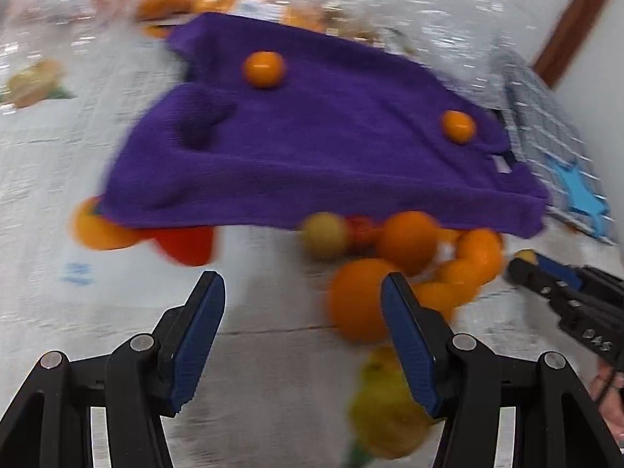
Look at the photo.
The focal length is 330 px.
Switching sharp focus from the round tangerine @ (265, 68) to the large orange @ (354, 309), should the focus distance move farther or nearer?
nearer
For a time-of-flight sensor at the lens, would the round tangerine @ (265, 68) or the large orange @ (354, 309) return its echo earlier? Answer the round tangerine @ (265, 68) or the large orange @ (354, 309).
the large orange
